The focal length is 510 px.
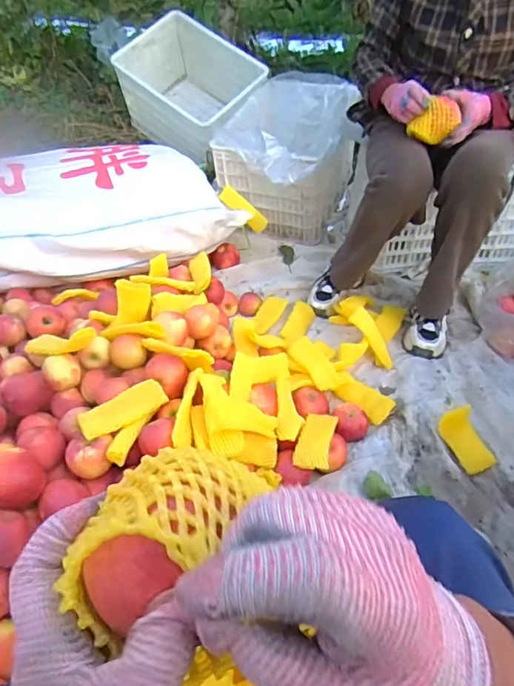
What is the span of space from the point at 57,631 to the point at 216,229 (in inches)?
48.06

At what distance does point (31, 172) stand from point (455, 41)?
1.117 m

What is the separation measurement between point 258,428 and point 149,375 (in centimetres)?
23.9

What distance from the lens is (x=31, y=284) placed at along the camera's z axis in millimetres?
1277

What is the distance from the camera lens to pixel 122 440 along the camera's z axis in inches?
34.65

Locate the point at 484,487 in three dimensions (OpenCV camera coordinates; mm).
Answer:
(447, 284, 992)

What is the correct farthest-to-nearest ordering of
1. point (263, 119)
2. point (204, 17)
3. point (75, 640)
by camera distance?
point (204, 17)
point (263, 119)
point (75, 640)

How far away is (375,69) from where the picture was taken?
1.191 meters

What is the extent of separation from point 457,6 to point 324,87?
61.9cm

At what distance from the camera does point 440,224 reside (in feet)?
3.698

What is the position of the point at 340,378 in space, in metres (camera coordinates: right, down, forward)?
(0.182, 0.078, 1.103)

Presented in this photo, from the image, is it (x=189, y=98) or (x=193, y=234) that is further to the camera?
(x=189, y=98)

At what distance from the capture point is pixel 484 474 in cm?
101.2

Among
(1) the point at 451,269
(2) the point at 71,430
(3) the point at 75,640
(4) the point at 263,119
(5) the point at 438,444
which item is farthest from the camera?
(4) the point at 263,119

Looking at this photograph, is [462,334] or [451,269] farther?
[462,334]

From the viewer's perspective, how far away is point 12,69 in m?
2.168

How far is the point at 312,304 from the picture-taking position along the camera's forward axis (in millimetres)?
1388

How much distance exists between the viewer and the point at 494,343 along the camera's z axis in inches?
51.43

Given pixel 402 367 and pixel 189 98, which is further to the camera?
pixel 189 98

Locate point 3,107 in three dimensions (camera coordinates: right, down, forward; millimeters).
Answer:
(-1030, -958, 2052)

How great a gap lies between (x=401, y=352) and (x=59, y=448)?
84.8 centimetres

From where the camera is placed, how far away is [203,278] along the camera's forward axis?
4.295 feet

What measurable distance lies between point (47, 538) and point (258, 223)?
1.288m
